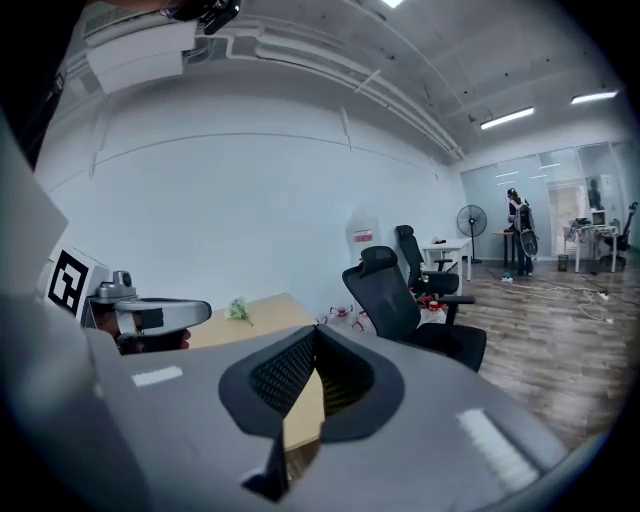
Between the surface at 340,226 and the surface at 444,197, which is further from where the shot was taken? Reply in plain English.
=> Comparing how far the surface at 444,197 and the surface at 340,226 are from the camera, the farther is the surface at 444,197.
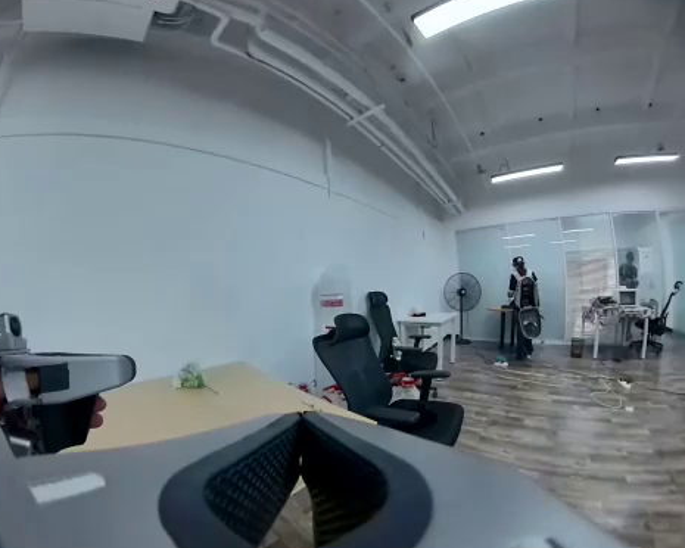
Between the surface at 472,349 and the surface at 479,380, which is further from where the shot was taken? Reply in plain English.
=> Comparing how far the surface at 479,380 and the surface at 472,349 are from the camera, the farther is the surface at 472,349.
